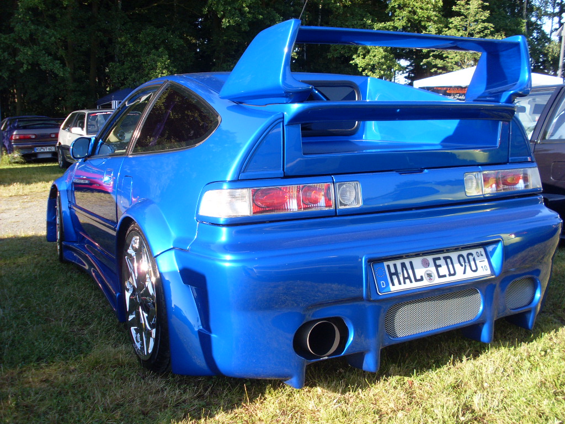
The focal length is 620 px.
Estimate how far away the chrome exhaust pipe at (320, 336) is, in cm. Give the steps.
Opposite edges: (295, 340), (340, 340)
Physical span ~ 15.3 cm
Span in pixels = 340 - 295 = 45 px
Distance from the camera = focal length * physical span / span in pixels = 620 * 15.3 / 45 = 210.8 cm
